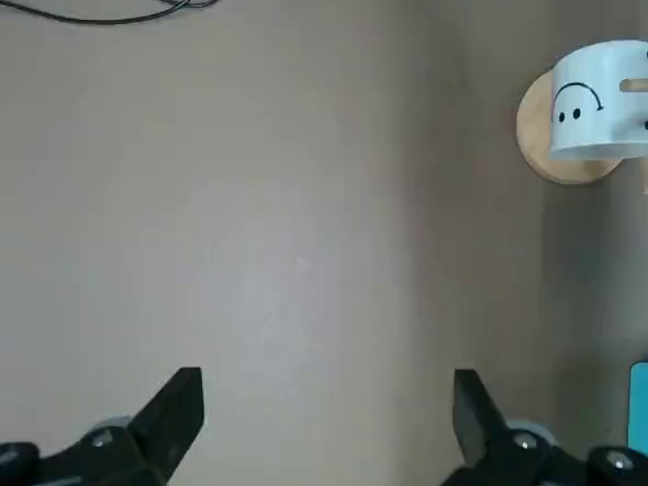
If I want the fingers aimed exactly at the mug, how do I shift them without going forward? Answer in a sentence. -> Relative to where the gripper currently aims, the mug lies 21.3 cm right and 12.1 cm up.
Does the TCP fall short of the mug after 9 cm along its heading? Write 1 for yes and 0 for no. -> 1
